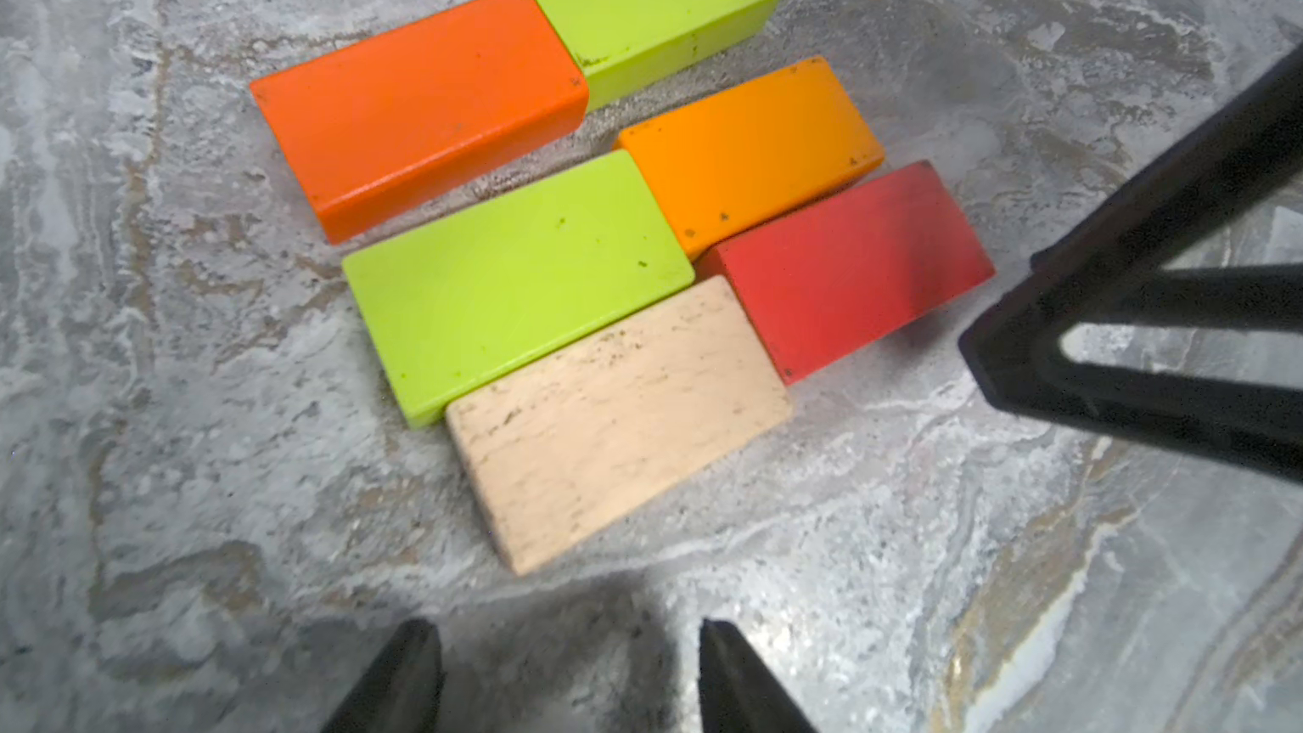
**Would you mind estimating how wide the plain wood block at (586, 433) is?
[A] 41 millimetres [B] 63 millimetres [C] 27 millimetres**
C

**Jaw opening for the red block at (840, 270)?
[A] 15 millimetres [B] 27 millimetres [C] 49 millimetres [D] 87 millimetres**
B

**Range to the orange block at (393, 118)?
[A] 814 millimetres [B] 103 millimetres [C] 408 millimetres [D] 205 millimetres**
B

